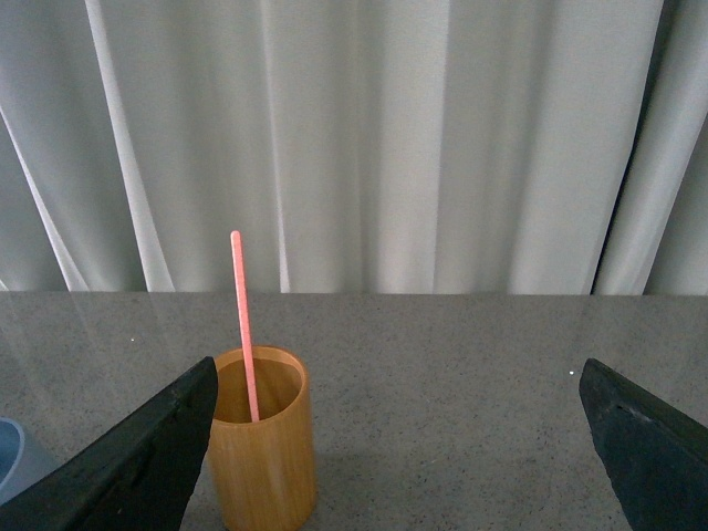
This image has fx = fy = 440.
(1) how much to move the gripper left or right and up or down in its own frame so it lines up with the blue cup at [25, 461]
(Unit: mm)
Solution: Left by 217 millimetres, down by 174 millimetres.
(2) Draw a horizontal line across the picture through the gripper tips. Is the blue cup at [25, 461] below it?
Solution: Yes.
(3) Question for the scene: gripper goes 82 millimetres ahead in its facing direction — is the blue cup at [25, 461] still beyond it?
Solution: Yes.
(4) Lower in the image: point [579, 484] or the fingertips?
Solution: Point [579, 484].
